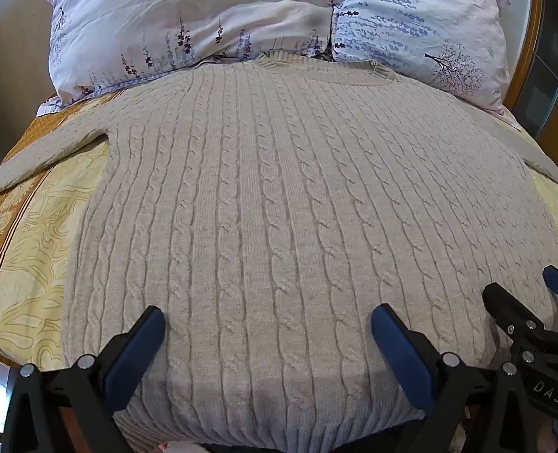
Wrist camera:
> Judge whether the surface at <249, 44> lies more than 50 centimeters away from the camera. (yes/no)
No
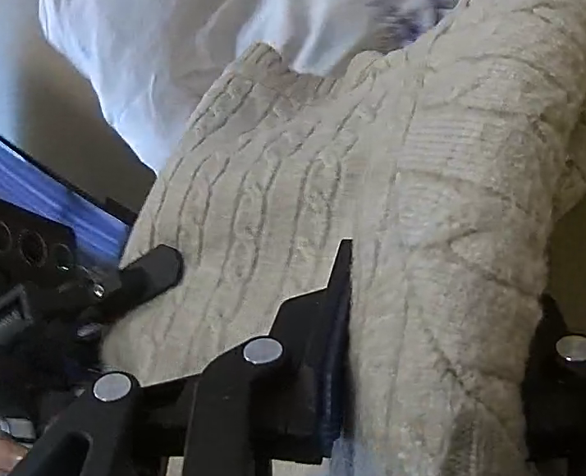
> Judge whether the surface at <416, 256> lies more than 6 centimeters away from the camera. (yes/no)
Yes
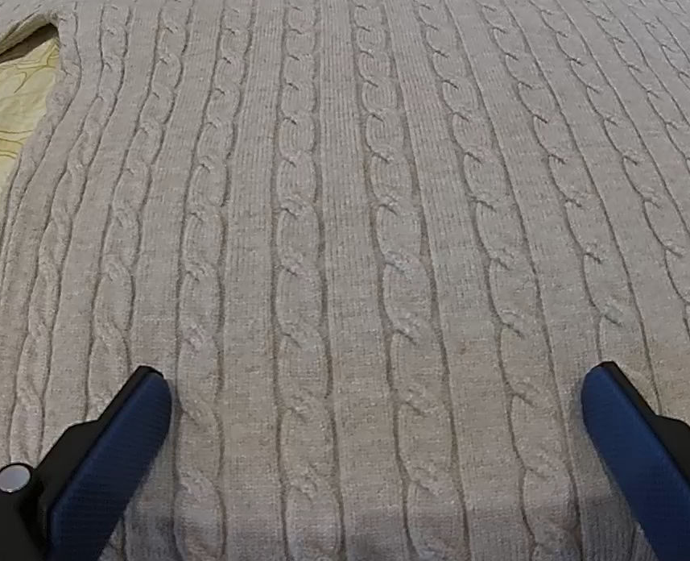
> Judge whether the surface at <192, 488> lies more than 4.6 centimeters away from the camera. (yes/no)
Yes
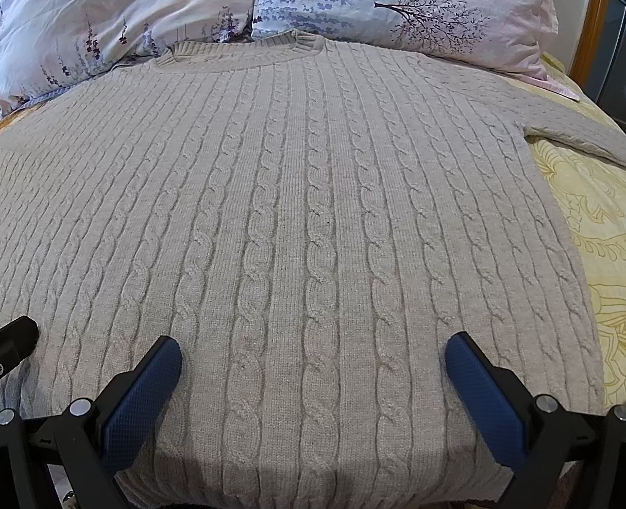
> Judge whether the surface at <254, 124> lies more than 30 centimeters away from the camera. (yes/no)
No
